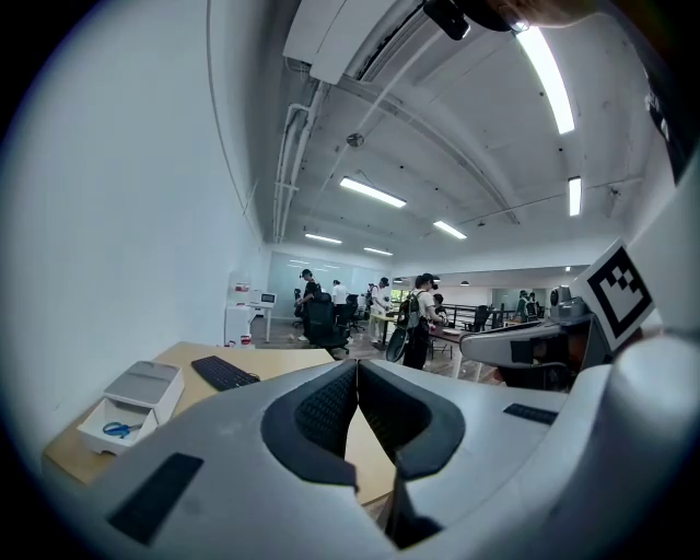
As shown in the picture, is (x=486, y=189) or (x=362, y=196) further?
(x=362, y=196)

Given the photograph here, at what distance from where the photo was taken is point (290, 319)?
5.00m

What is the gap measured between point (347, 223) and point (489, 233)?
14.315 feet

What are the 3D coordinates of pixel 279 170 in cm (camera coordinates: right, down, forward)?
(-99.0, -146.0, 186.3)

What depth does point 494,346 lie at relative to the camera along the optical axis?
12.0cm

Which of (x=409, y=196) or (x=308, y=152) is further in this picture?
(x=409, y=196)

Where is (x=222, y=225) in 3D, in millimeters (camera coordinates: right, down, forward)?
(-1261, -516, 1307)

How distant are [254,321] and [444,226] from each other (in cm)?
535.9

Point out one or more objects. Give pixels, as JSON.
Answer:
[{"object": "box", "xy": [131, 399]}]

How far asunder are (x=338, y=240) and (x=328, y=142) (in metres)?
3.23

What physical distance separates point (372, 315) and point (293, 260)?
303.4cm

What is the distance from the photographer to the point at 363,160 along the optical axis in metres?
2.65

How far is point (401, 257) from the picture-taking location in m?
5.72

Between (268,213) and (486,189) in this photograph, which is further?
(268,213)

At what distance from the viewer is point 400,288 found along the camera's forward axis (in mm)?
5440

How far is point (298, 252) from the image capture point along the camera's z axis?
201.45 inches

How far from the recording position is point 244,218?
2.02 m

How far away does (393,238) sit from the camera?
228.68 inches
